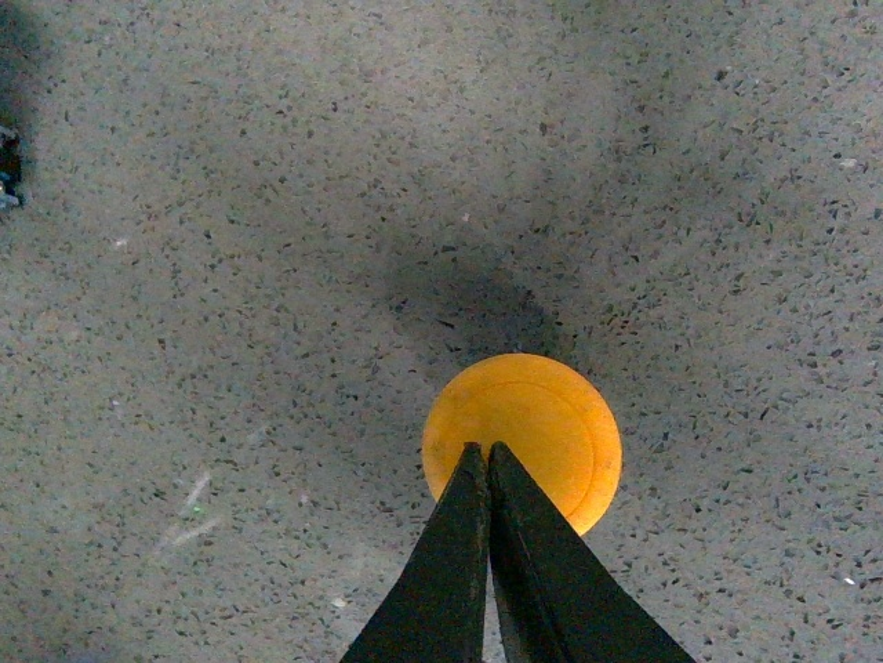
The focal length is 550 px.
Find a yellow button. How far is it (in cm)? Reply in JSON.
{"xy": [526, 401], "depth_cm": 10.2}
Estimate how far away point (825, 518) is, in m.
0.149
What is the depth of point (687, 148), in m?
0.153
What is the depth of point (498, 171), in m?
0.162
